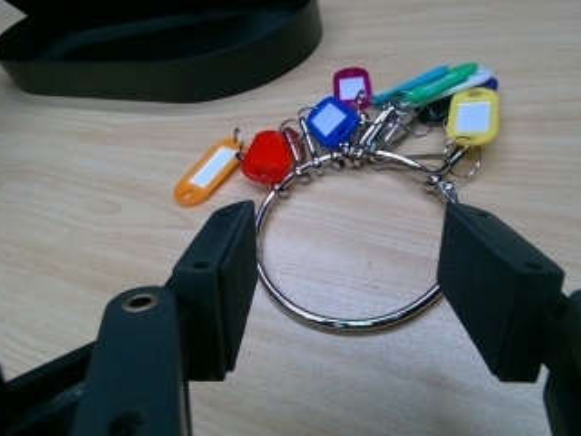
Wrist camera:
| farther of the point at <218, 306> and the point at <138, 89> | the point at <138, 89> |
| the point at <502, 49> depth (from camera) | 23 centimetres |
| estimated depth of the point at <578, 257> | 13 centimetres |
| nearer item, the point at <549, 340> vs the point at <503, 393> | the point at <549, 340> |
